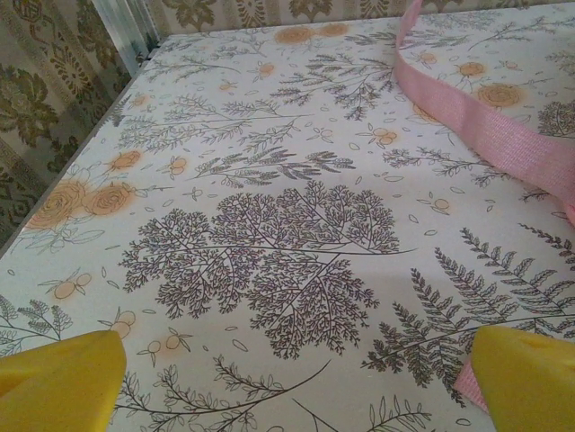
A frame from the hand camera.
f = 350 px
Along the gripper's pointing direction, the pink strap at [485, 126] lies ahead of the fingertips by 145mm.
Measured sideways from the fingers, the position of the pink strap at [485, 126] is 116mm to the right.
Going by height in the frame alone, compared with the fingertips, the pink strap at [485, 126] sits higher.
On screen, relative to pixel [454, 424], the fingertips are higher.
